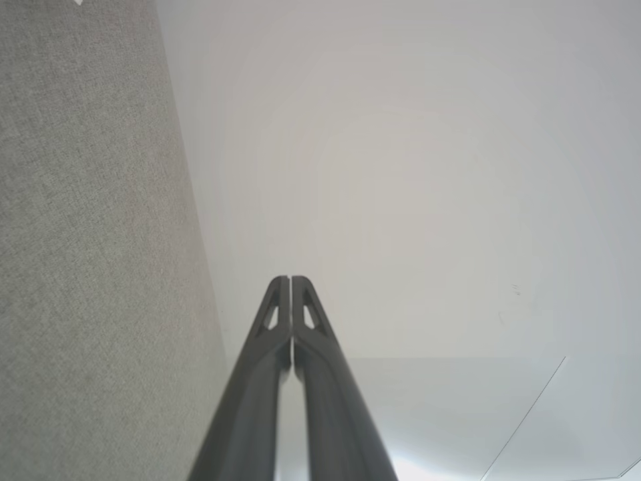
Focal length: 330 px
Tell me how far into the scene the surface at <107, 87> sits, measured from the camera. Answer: 19.1cm
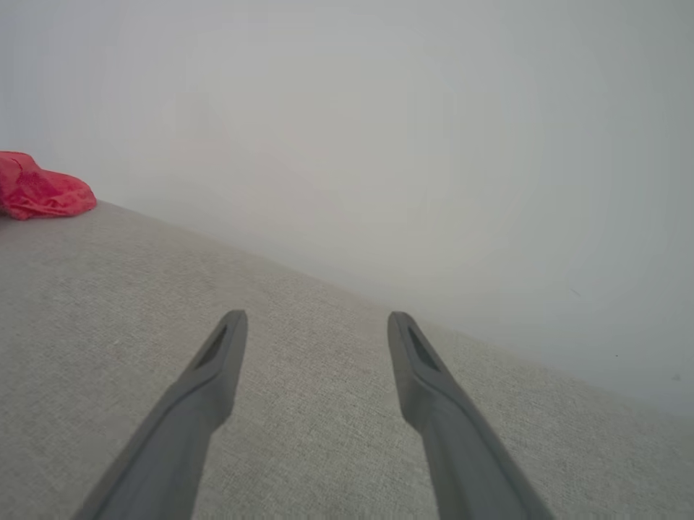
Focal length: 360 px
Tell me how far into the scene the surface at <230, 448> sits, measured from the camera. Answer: 17.6cm
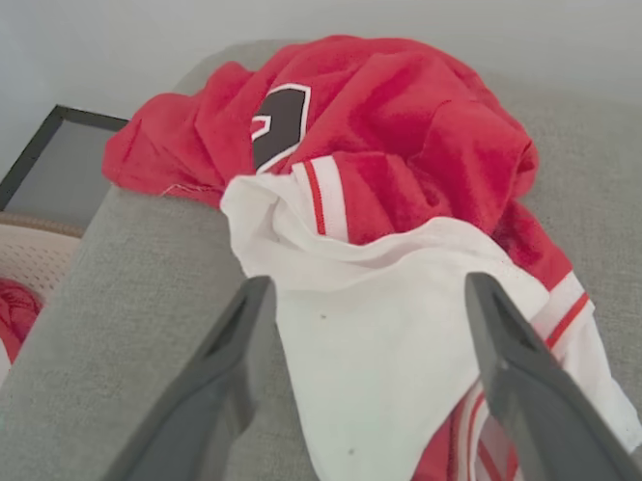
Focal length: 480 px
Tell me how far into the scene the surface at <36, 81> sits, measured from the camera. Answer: 63.0cm
